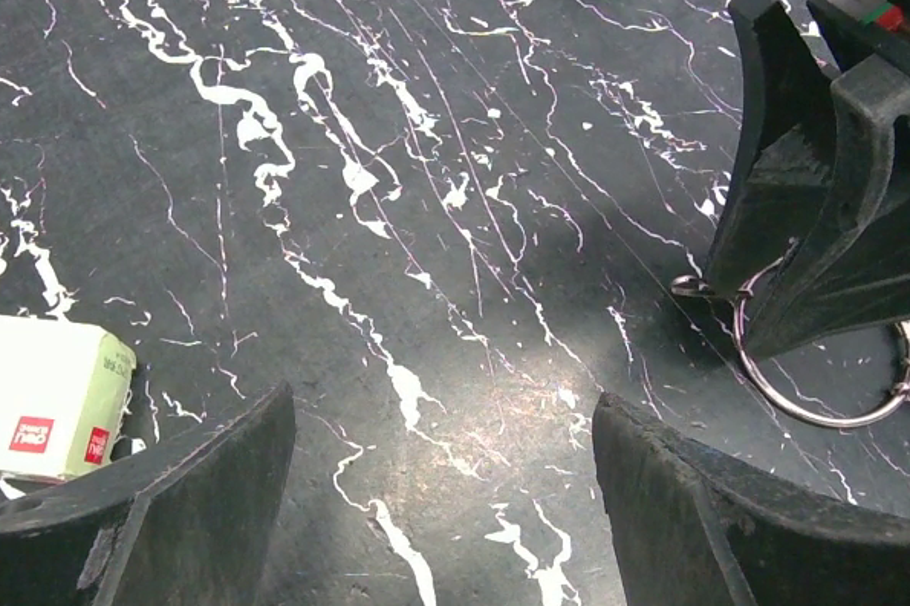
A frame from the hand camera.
fingertips to the red tag at 31,436, forward component along the tool axis only in centimetres?

2 cm

Which way must you shift to be aligned with the red tag at 31,436: left or right?

Left

